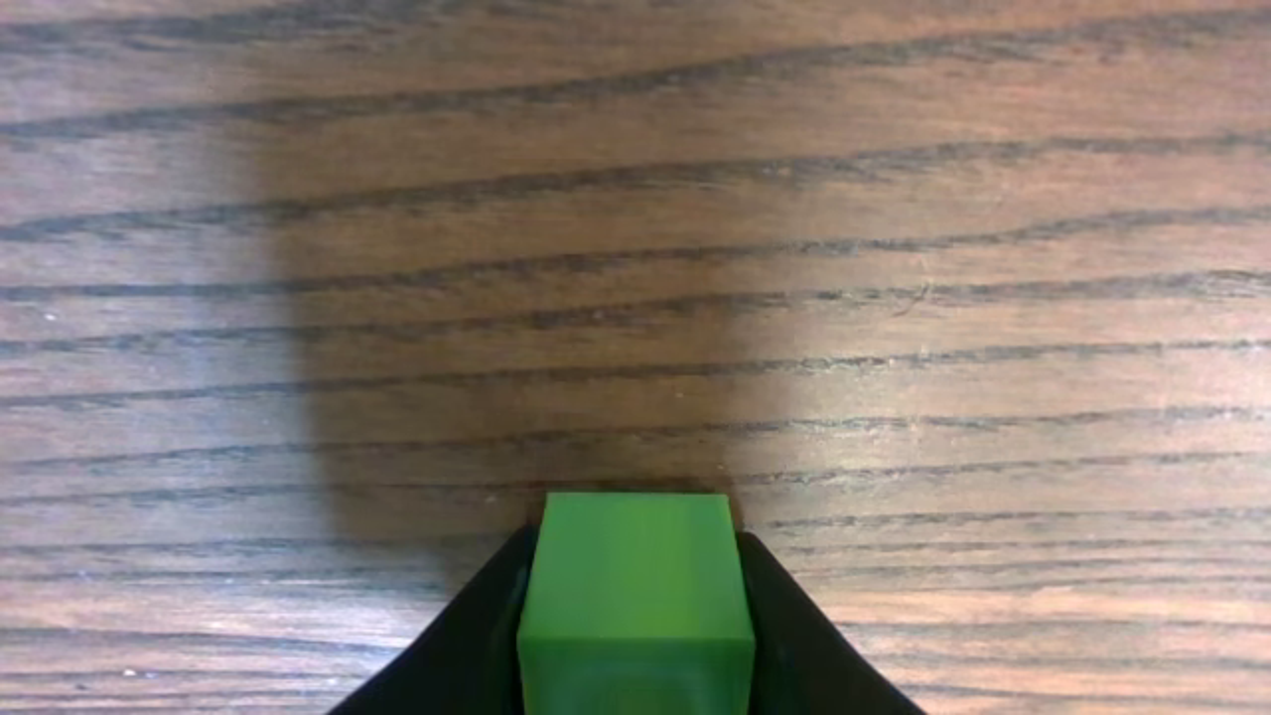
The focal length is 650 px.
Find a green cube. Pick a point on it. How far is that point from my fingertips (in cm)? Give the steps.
Where the fingertips would meet: pixel (639, 557), depth ≈ 9.8 cm
Green cube: pixel (638, 636), depth ≈ 7.2 cm
Ahead = object depth - fingertip depth = 7.2 - 9.8 = -2.6 cm
Right of the fingertips ≈ 0.0 cm
Down from the fingertips ≈ 0.1 cm
Straight-line distance = √(ahead² + right² + down²) = √((-2.6)² + 0.0² + 0.1²) = 2.6 cm
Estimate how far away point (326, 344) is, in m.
0.087
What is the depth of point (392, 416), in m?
0.092
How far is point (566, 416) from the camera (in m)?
0.092
